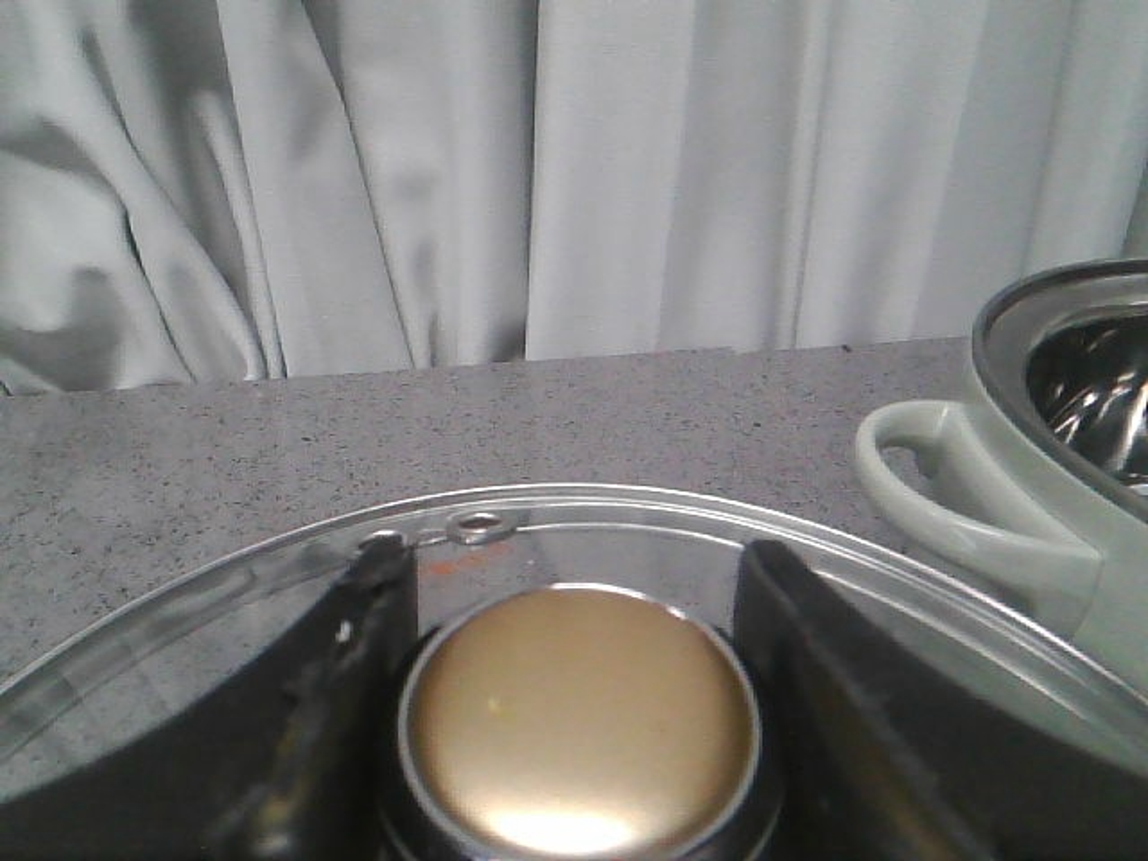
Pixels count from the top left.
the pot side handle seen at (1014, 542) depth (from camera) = 20 centimetres.
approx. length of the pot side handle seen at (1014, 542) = 7 centimetres.
